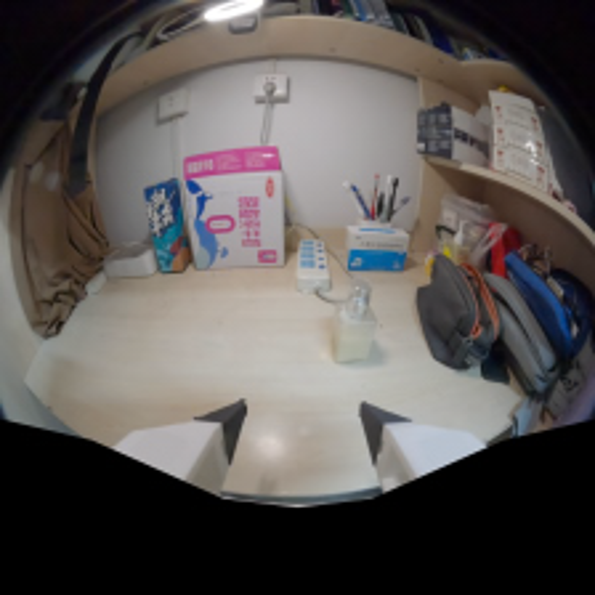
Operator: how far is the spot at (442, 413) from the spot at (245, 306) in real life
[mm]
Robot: 363 mm
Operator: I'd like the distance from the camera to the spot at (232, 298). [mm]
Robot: 438 mm
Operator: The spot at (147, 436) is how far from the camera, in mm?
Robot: 72 mm
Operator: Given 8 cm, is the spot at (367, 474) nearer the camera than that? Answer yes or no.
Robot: No
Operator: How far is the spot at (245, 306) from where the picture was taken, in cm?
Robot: 41.8 cm
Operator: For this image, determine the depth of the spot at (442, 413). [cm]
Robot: 22.5 cm
